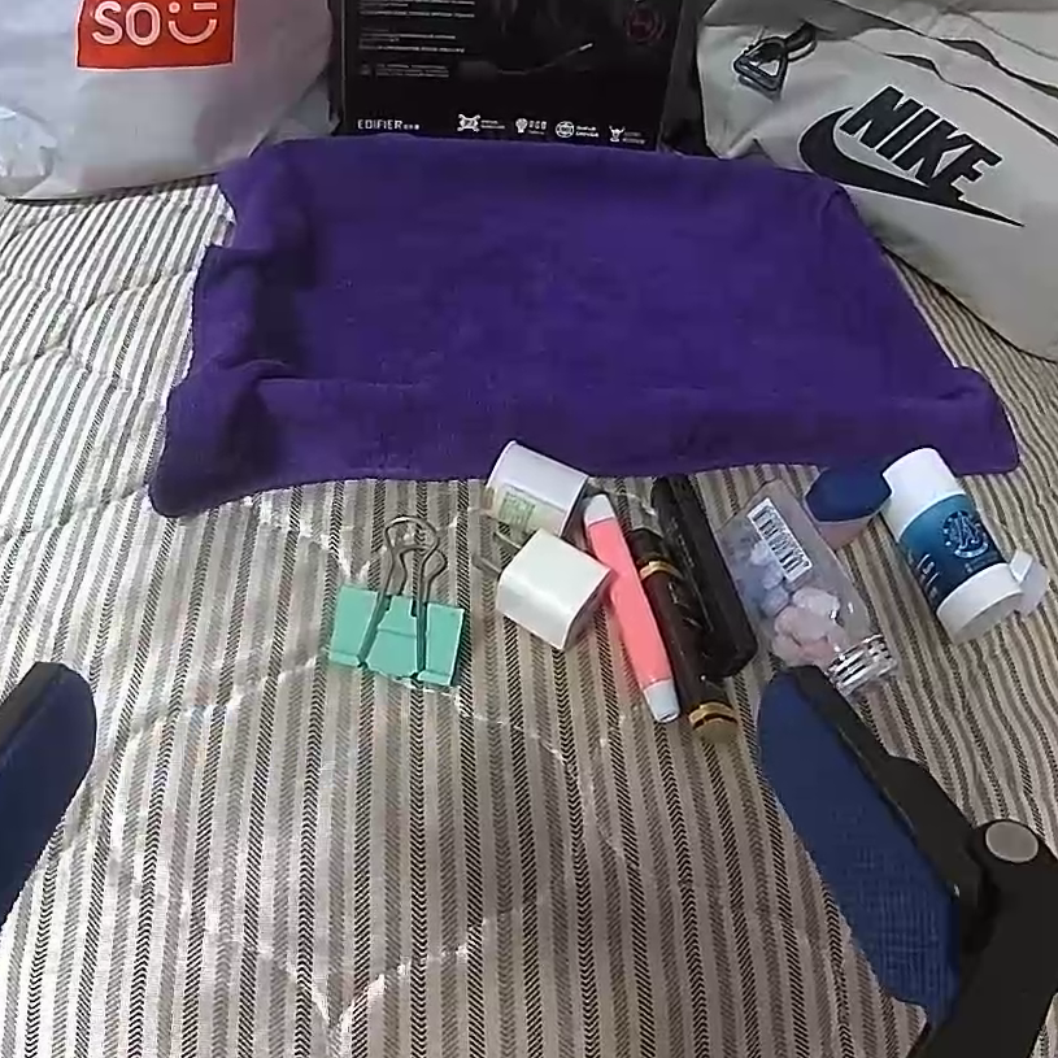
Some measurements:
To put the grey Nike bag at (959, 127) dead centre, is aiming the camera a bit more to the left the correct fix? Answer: No
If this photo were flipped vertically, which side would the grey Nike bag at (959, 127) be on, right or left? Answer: Right
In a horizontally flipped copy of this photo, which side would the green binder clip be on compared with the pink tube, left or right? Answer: Right
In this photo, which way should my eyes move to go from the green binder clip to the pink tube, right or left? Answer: Right
